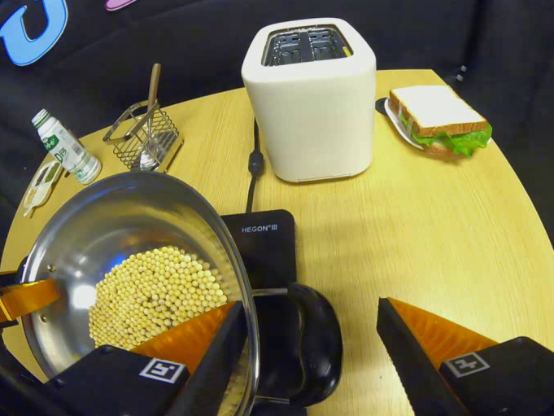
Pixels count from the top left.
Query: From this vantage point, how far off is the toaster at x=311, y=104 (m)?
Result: The camera is separated from the toaster at x=311, y=104 by 0.206 m.
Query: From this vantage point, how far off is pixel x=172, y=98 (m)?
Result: The camera is separated from pixel x=172, y=98 by 0.624 m.
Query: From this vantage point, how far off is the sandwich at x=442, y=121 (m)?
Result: The camera is separated from the sandwich at x=442, y=121 by 0.248 m.
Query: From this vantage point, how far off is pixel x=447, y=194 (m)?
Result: The camera is separated from pixel x=447, y=194 by 0.254 m.
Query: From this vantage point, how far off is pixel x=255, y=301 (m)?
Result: The camera is separated from pixel x=255, y=301 by 0.206 m.
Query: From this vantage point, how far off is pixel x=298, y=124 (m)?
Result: The camera is separated from pixel x=298, y=124 by 0.226 m.
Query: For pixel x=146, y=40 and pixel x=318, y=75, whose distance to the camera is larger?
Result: From the camera's viewpoint, the farther of pixel x=146, y=40 and pixel x=318, y=75 is pixel x=146, y=40.
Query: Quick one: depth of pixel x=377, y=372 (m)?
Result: Pixel x=377, y=372 is at a depth of 0.177 m.
